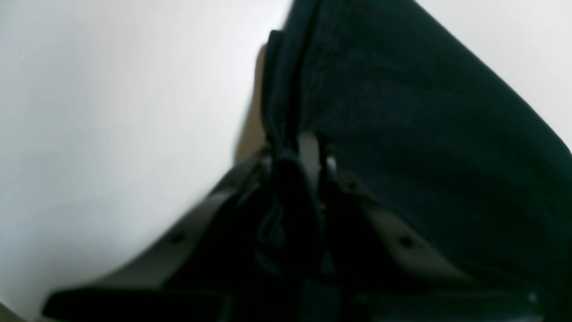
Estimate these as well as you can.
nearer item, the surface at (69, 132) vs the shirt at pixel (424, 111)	surface at (69, 132)
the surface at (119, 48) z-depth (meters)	0.11
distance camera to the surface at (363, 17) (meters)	0.13
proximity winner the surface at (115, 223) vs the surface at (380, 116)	surface at (115, 223)
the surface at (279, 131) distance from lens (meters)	0.12
